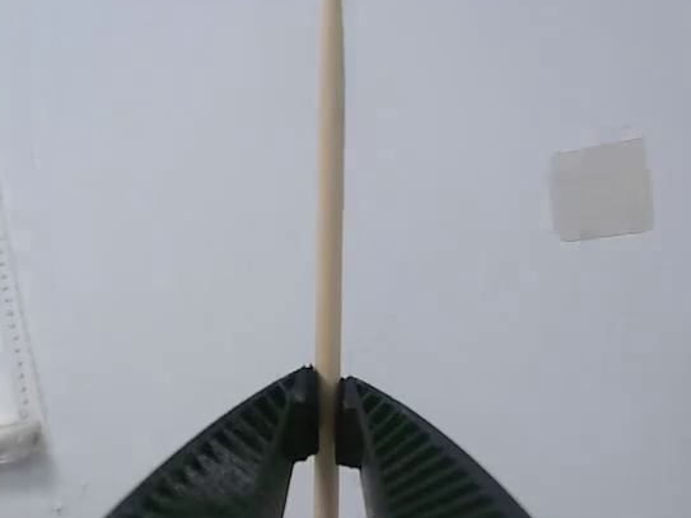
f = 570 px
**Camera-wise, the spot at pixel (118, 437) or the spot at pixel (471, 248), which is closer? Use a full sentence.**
Of the spot at pixel (471, 248) and the spot at pixel (118, 437), the one nearer the lens is the spot at pixel (471, 248).

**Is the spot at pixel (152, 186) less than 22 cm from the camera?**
No

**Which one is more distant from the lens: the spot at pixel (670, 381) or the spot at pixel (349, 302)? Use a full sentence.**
Between the spot at pixel (349, 302) and the spot at pixel (670, 381), the one that lies farther from the camera is the spot at pixel (349, 302).

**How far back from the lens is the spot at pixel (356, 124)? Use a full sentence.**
The camera's distance to the spot at pixel (356, 124) comes out to 45.3 cm.

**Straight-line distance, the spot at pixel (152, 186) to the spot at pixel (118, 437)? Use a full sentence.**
Going straight from the spot at pixel (152, 186) to the spot at pixel (118, 437) covers 24.6 cm.

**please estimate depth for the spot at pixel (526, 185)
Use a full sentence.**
The spot at pixel (526, 185) sits 39.9 cm from the camera.

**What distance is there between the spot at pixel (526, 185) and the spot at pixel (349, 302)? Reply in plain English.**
Straight-line distance, the spot at pixel (526, 185) to the spot at pixel (349, 302): 16.2 cm.

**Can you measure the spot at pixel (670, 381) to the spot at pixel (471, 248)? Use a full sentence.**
The 3D distance between the spot at pixel (670, 381) and the spot at pixel (471, 248) comes to 15.6 cm.

